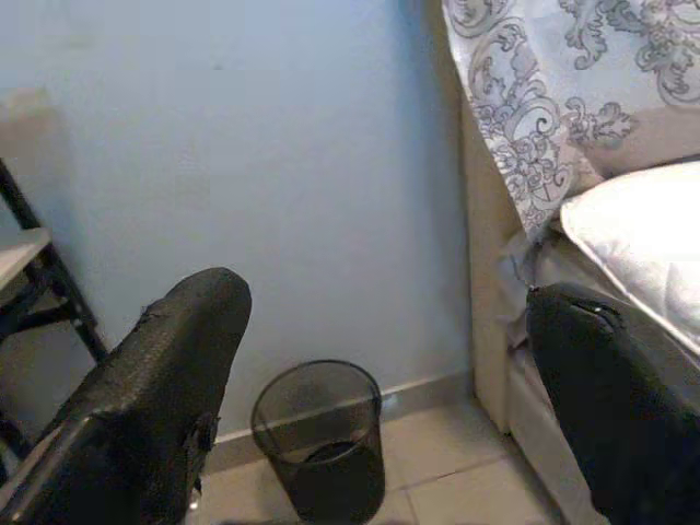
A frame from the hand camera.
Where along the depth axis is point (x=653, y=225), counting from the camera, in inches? 21.5in
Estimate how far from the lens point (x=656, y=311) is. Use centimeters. 49.7cm
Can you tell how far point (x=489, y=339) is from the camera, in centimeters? 88.9cm
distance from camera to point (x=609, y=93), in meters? 0.631m
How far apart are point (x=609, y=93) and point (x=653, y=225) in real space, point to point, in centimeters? 21.2cm
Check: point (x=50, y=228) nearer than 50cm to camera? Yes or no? No
